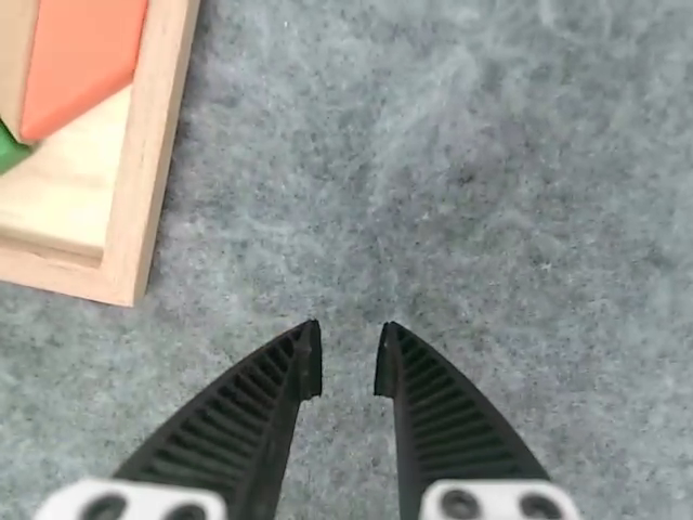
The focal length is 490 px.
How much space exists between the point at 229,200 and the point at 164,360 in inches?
2.00

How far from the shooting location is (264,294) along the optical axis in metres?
0.144

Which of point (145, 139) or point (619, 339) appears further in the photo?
point (619, 339)

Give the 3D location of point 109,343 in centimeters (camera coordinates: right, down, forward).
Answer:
(-6.8, 2.6, 14.5)

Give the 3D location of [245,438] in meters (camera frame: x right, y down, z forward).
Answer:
(-0.018, 0.033, 0.090)

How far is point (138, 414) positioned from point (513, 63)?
14.9cm

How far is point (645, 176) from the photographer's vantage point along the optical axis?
0.144 metres

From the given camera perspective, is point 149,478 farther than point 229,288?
No

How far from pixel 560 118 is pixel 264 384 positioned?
0.109 metres

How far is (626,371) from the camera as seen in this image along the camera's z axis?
0.499 feet

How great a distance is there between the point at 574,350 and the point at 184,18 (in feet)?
0.475

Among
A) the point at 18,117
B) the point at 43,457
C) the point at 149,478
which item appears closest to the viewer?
the point at 149,478

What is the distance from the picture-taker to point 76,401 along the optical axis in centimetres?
14.6

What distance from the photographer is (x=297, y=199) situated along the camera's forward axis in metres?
0.142

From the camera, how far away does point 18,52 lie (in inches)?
4.94

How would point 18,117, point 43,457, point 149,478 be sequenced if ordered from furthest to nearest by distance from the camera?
point 43,457 → point 18,117 → point 149,478

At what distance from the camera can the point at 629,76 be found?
0.139 meters

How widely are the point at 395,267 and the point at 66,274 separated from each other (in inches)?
3.57

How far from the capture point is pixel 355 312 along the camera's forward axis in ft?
0.479

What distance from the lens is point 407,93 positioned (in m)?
0.139

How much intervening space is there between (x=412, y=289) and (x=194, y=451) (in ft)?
0.259

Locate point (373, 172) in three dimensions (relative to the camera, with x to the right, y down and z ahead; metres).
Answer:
(0.009, -0.024, 0.141)

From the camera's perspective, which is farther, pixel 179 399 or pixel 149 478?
pixel 179 399
